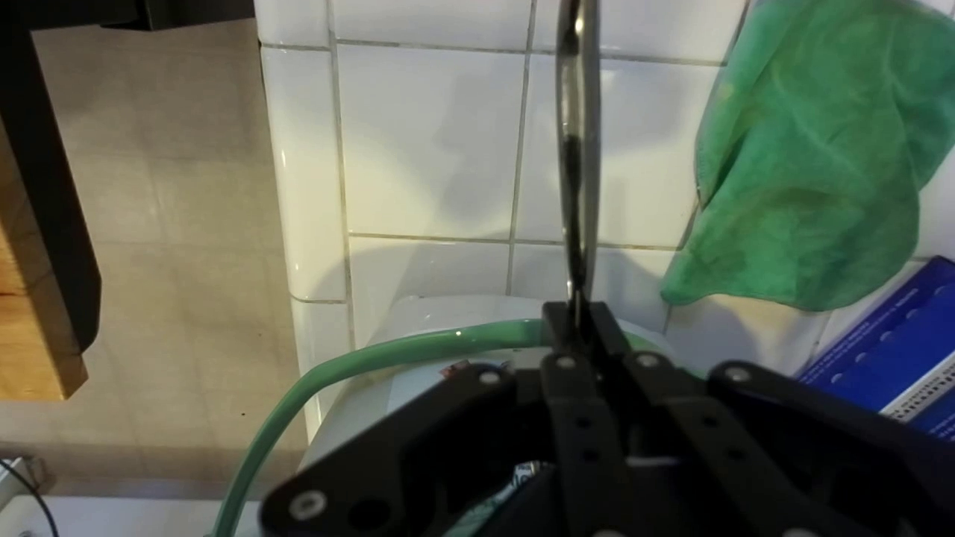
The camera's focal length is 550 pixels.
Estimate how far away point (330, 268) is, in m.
0.352
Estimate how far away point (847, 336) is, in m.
0.378
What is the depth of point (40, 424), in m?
1.672
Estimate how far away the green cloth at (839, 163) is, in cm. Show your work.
Real size ≈ 14.0 cm
Edges: (698, 130), (926, 184)
Apparent size = √((926 - 698)² + (184 - 130)²) = 234 px
Distance = focal length × real size / apparent size = 550 × 14.0 / 234 = 32.9 cm
